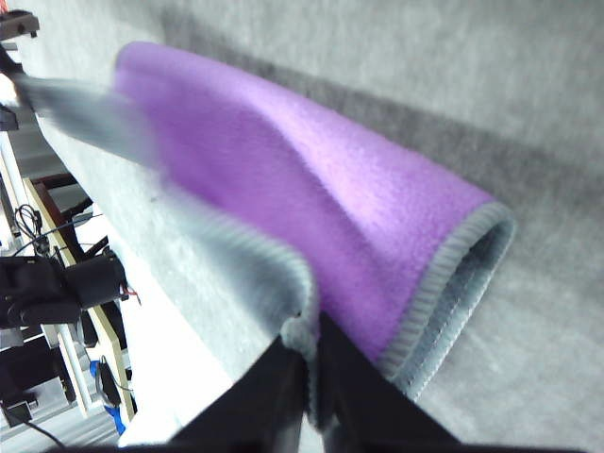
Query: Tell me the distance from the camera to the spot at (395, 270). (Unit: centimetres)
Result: 13.1 cm
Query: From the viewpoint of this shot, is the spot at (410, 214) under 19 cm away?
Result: yep
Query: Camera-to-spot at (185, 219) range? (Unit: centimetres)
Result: 19.9 cm
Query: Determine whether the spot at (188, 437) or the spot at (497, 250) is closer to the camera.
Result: the spot at (188, 437)
